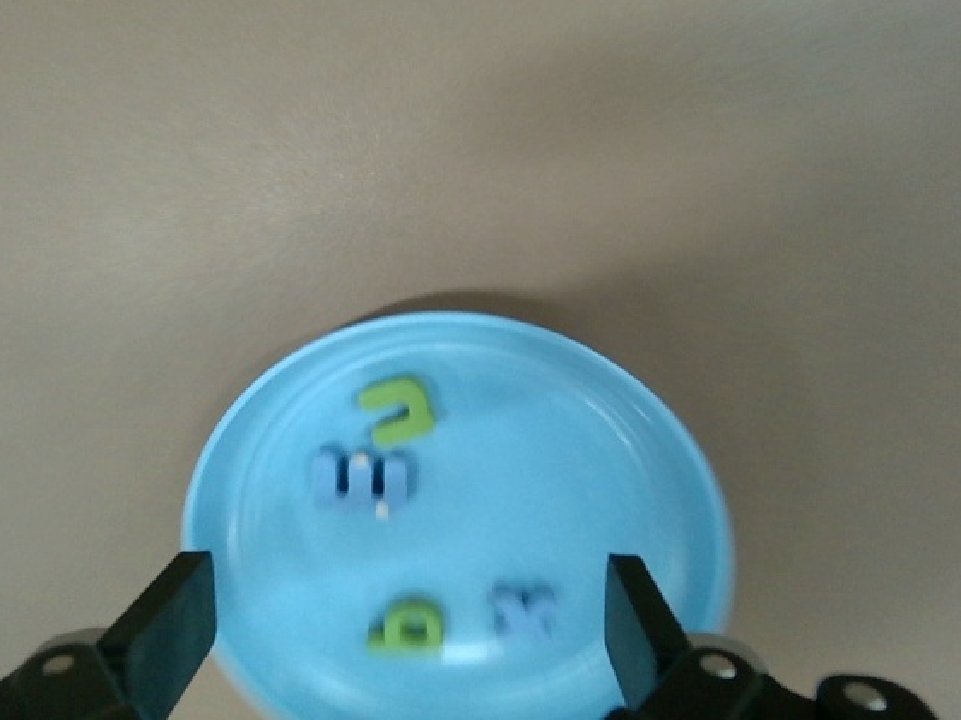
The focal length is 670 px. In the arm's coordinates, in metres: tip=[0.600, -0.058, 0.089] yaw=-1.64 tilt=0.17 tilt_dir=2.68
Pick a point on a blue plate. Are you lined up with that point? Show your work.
Blue plate: at (583, 471)
Going straight down, the gripper lands at: (439, 446)
Error right in the picture ≈ 0.054 m
Error up in the picture ≈ -0.010 m
Picture right, in the arm's axes = (cos(yaw), sin(yaw)) = (cos(-1.64), sin(-1.64)) = (-0.069, -0.998)
Picture up, in the arm's axes = (-sin(yaw), cos(yaw)) = (0.998, -0.069)
Move = error right × picture right + error up × picture up = 0.054 × (-0.069, -0.998) + (-0.010) × (0.998, -0.069) = (-0.014, -0.053) m
New position = tip + move = (0.600, -0.058) + (-0.014, -0.053) = (0.586, -0.111) m
Distance to move = √((-0.014)² + (-0.053)²) = 0.055 m
Lined up (within 0.02 m)? 0.055 ≥ 0.02, so no
